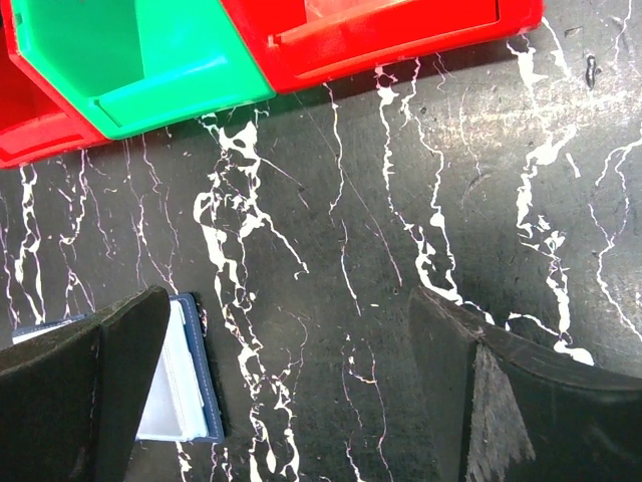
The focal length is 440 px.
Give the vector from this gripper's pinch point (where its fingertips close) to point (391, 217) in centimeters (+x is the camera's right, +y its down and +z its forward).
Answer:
(5.0, -3.2, 8.2)

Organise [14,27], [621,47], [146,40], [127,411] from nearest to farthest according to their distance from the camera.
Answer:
[127,411] < [621,47] < [14,27] < [146,40]

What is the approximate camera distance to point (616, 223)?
0.624ft

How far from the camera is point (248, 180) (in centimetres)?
26.4

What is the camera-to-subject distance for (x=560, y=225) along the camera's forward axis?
19.9 centimetres

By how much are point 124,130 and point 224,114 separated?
5.9 cm

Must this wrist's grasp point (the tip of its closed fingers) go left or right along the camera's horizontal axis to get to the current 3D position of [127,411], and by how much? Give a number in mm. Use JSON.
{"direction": "left", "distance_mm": 39}

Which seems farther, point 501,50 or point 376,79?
point 376,79

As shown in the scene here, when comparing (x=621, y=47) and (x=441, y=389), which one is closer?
(x=441, y=389)

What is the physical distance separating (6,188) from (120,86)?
0.192 meters

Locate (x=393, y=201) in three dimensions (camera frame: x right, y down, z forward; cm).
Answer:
(3.8, -2.1, 23.0)

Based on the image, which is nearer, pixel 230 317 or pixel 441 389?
pixel 441 389

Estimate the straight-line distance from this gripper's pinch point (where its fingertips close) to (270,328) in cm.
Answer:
12.8

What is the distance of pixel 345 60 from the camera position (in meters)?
0.198

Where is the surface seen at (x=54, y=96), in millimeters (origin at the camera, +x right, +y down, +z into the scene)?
(-151, -82, 240)

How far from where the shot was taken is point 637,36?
7.10 inches

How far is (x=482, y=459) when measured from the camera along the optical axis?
9.0 centimetres

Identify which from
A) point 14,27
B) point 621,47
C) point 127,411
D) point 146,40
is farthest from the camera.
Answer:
point 146,40

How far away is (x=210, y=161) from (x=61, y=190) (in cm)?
14.9

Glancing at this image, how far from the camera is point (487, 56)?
0.669ft

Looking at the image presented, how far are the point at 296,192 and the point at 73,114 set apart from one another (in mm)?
139

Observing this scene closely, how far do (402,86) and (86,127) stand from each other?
18.7cm

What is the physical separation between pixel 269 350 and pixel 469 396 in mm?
191

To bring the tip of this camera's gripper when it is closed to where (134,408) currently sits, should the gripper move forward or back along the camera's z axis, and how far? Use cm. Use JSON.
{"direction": "back", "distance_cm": 3.0}

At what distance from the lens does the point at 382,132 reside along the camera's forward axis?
0.228 m

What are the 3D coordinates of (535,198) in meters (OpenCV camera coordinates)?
(0.098, -0.020, 0.202)

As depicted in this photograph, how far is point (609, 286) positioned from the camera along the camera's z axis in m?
0.194
